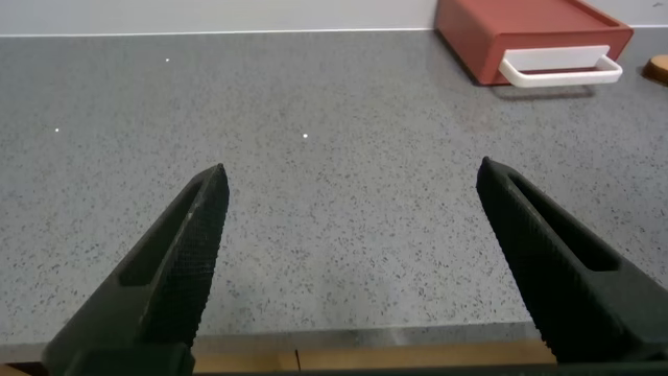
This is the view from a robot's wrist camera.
[INFO] approx. length of the white handle: 156 mm
